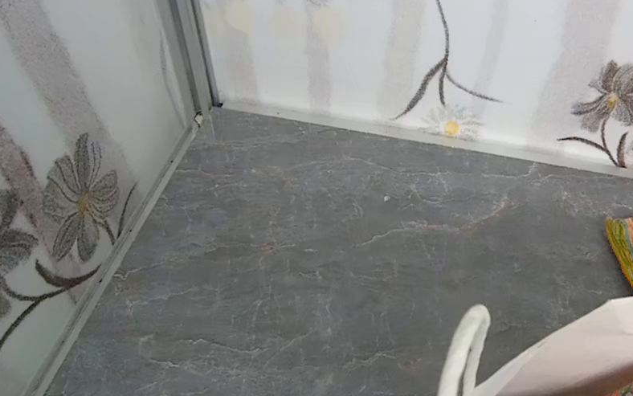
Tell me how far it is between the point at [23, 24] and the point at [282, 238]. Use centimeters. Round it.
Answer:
26
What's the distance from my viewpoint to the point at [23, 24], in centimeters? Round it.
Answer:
43
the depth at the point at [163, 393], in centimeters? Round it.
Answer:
46
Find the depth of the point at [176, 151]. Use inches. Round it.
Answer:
25
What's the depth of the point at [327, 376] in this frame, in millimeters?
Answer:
460
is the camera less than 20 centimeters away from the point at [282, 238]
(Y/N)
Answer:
N.
